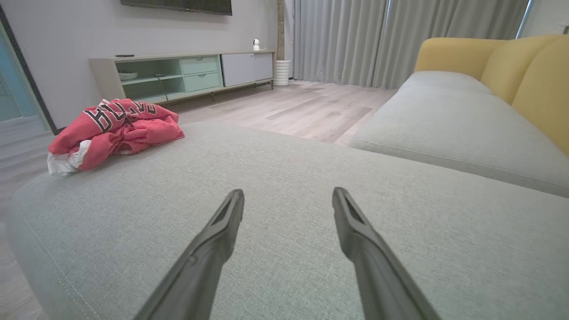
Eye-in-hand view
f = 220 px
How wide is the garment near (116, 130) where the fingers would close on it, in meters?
0.097m.

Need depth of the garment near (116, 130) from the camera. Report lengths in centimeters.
41.3cm.

